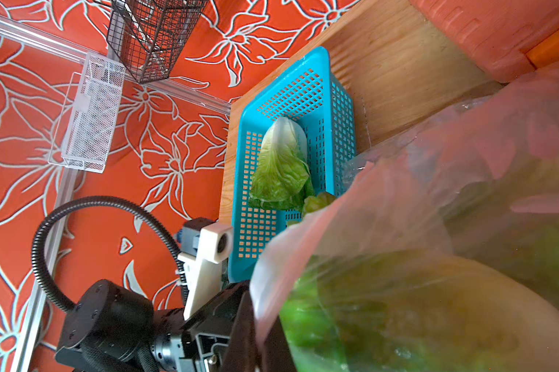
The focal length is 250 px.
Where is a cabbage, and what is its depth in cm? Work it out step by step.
Location: (281, 181)
Opposite edges: (279, 210), (293, 121)
Span in the image = sqrt((293 - 279)^2 + (210 - 121)^2) = 90 px
Actual span: about 16.5 cm
Distance = focal length * actual span / span in the image = 250 * 16.5 / 90 = 45.8 cm
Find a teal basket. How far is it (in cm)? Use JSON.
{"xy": [306, 96], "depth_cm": 46.7}
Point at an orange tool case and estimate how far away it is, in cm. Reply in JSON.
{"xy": [522, 26], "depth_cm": 21.8}
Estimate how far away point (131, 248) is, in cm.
71.9
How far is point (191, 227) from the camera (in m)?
0.244
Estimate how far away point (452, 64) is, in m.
0.309
